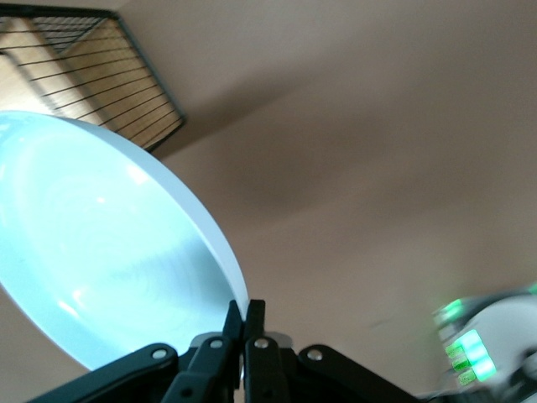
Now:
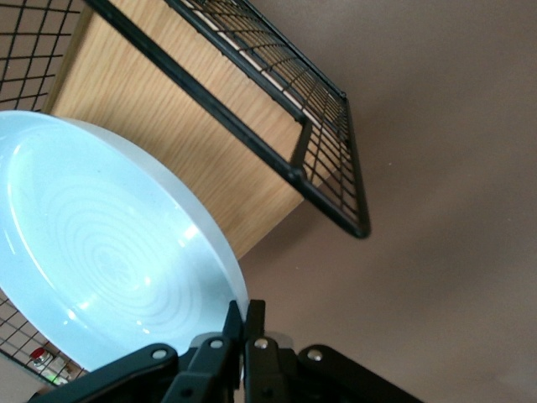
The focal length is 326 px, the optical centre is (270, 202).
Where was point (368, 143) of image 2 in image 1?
[199, 151]
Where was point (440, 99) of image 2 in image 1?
[245, 139]
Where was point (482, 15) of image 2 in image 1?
[273, 99]
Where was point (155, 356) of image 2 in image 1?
on the gripper
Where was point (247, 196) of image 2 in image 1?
hidden
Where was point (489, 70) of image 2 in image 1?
[274, 131]
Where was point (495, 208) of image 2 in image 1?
[270, 214]
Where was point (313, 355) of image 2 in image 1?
on the gripper
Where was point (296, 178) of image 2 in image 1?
moved
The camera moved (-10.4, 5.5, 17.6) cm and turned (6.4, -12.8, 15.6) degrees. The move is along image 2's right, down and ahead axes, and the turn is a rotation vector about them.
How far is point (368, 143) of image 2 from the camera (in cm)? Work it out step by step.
Match in image 1: (199, 151)
Lens distortion: small
With the camera's turn undone = (199, 151) rotated by (-6.4, 12.8, -15.6) degrees = (267, 199)
Parallax in x = 267 − 368 = -101 px
Pixels from centre = 267 − 270 = -3 px
Depth = (focal length × move right − pixels from centre × move ahead) / parallax = (326 × (-10.4) − (-3) × 17.6) / (-101) = (-3390.4 − (-52.8)) / (-101) = -3337.6 / (-101) = 33.0 cm
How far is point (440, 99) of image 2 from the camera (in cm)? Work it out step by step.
Match in image 1: (245, 139)
Lens distortion: small
With the camera's turn undone = (245, 139) rotated by (-6.4, 12.8, -15.6) degrees = (306, 175)
Parallax in x = 306 − 440 = -134 px
Pixels from centre = 306 − 270 = 36 px
Depth = (focal length × move right − pixels from centre × move ahead) / parallax = (326 × (-10.4) − 36 × 17.6) / (-134) = (-3390.4 − 633.6) / (-134) = -4024 / (-134) = 30.0 cm
